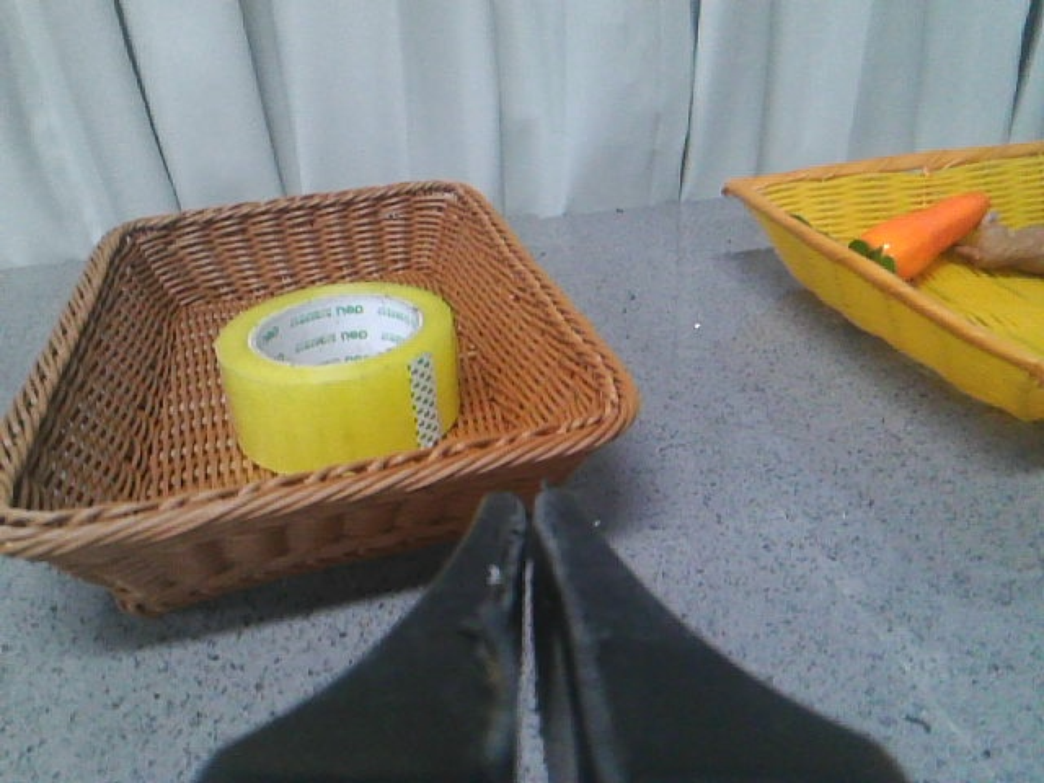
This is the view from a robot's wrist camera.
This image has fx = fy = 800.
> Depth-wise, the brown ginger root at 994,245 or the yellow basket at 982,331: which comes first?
The yellow basket.
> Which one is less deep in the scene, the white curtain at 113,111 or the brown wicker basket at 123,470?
The brown wicker basket.
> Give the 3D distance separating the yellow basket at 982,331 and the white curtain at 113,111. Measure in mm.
582 mm.
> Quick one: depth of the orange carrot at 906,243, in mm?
510 mm.
